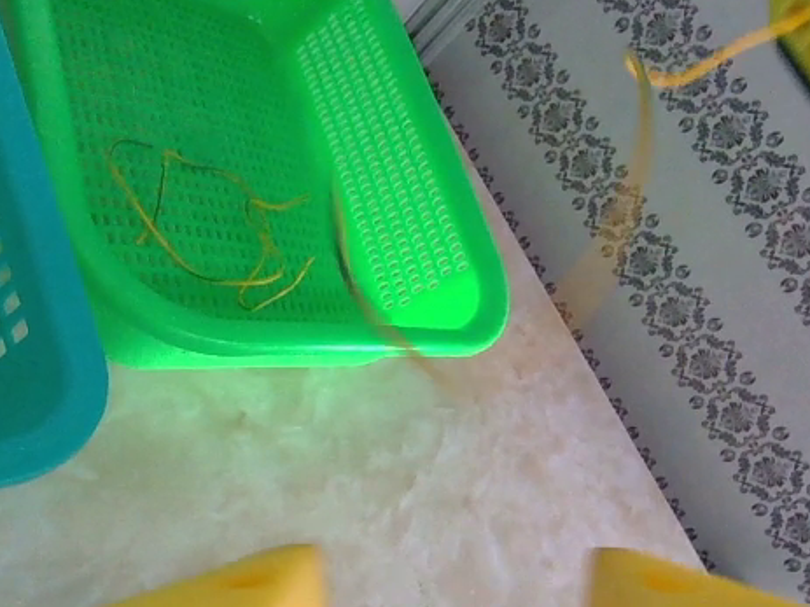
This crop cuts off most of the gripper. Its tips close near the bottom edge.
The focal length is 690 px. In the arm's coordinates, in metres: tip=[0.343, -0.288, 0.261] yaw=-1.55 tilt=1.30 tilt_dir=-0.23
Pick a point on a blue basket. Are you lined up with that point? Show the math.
Blue basket: pixel (4, 376)
Spot straight below the gripper: below the image
Gap right in the image ≈ -0.052 m
Gap up in the image ≈ 0.102 m
Image right, in the arm's axes = (cos(yaw), sin(yaw)) = (cos(-1.55), sin(-1.55)) = (0.021, -1.000)
Image up, in the arm's axes = (-sin(yaw), cos(yaw)) = (1.000, 0.021)
Move = gap right × image right + gap up × image up = -0.052 × (0.021, -1.000) + 0.102 × (1.000, 0.021) = (0.101, 0.054) m
New position = tip + move = (0.343, -0.288) + (0.101, 0.054) = (0.444, -0.234) m
Distance to move = √(0.101² + 0.054²) = 0.115 m
Lined up (within 0.02 m)? 0.115 ≥ 0.02, so no
